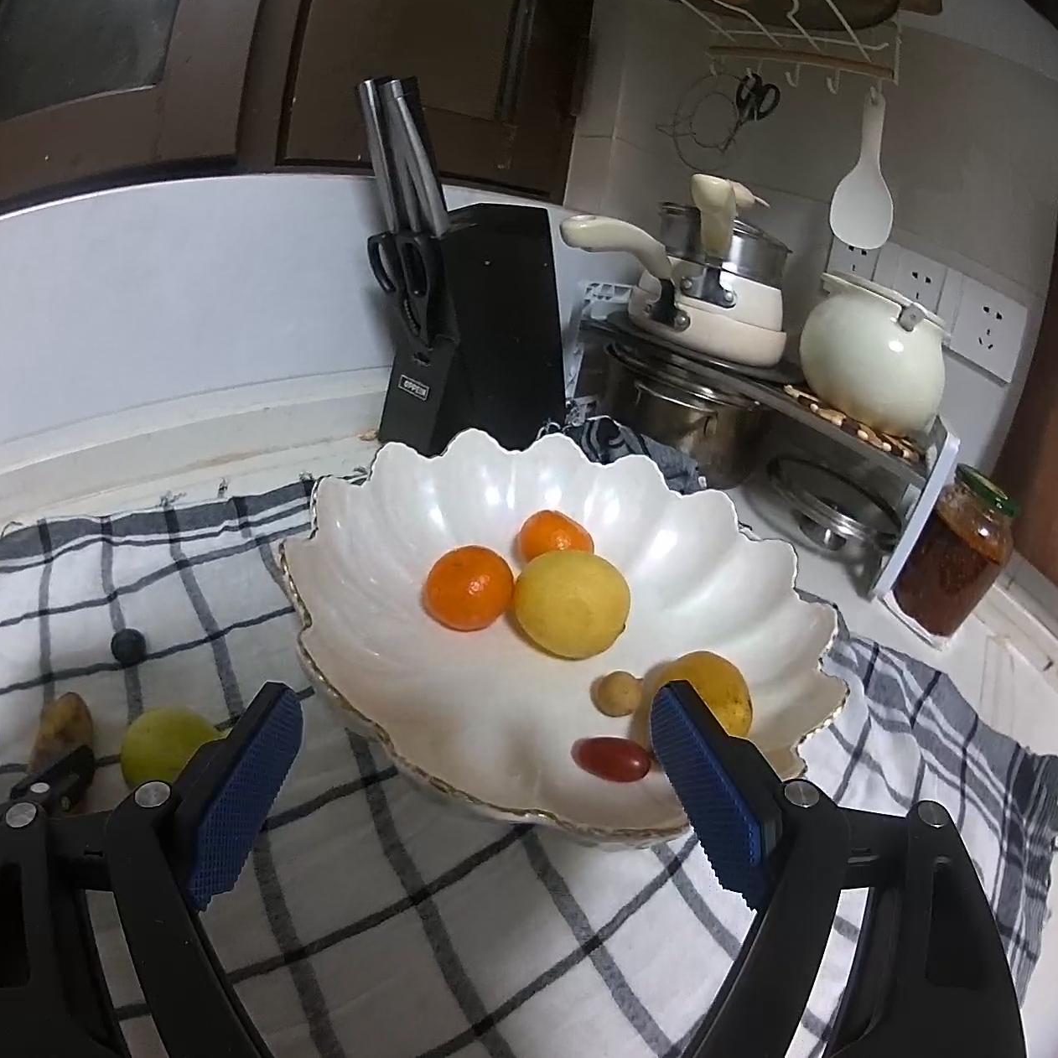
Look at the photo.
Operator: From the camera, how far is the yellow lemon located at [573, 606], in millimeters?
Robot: Maybe 246 mm.
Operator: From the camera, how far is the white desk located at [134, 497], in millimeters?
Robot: Maybe 355 mm.
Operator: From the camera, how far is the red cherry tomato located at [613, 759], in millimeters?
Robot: Maybe 202 mm.
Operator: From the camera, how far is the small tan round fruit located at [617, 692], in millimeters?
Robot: Maybe 236 mm.
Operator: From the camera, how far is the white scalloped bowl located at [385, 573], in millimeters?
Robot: Maybe 291 mm.
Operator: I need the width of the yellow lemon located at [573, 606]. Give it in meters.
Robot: roughly 0.059 m
